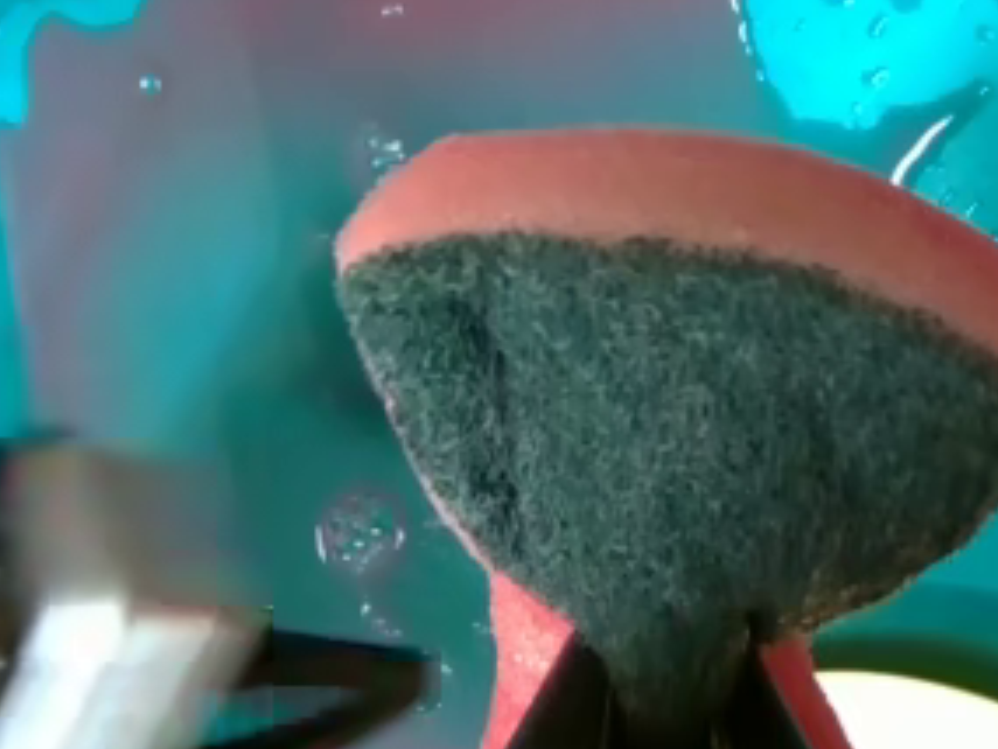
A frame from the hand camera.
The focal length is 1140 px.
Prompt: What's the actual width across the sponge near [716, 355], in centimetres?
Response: Just about 4.3 cm.

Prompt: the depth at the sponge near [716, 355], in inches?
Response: The depth is 3.3 in.

